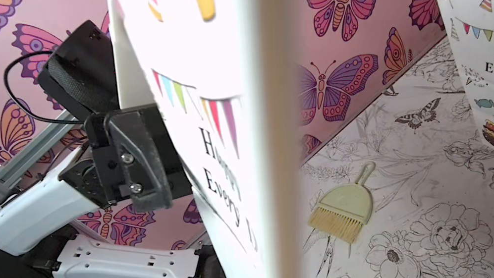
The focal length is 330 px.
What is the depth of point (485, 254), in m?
0.428
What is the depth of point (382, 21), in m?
0.787
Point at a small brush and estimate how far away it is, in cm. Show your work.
Pixel: (343, 207)
Endpoints: (328, 235), (372, 163)
Apparent size = √((372 - 328)² + (235 - 163)²) = 84 px
True size ≈ 15.7 cm
Depth = focal length · true size / apparent size = 330 · 15.7 / 84 = 61.7 cm
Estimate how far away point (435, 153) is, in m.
0.577
